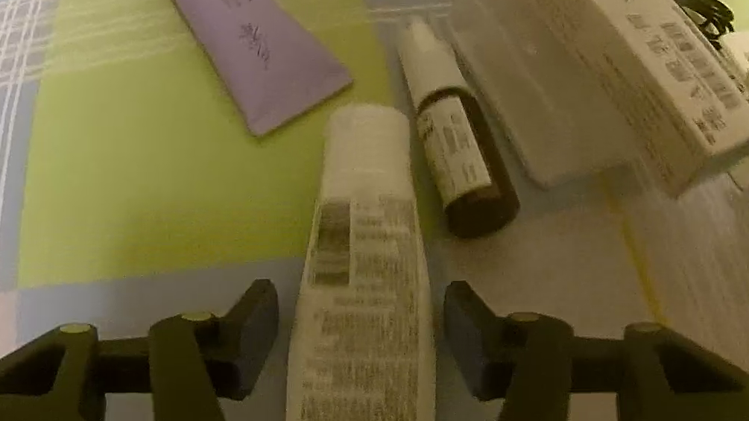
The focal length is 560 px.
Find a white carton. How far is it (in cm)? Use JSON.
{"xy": [623, 36], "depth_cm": 15.9}
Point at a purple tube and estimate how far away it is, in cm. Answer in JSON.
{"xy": [243, 21], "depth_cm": 21.2}
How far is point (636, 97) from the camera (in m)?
0.16
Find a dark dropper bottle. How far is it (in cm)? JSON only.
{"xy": [455, 133], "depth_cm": 18.1}
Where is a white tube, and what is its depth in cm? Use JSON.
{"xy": [366, 252], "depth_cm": 15.1}
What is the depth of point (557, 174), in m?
0.19
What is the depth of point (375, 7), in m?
0.24
